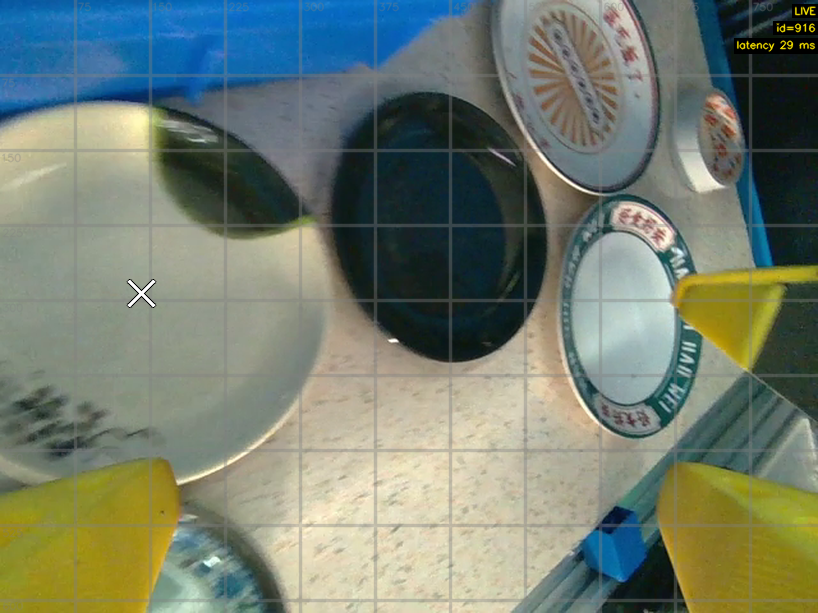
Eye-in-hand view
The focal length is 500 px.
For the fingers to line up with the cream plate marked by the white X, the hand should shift 11.5 centimeters left.
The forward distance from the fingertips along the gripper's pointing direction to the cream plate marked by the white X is 11.7 centimeters.
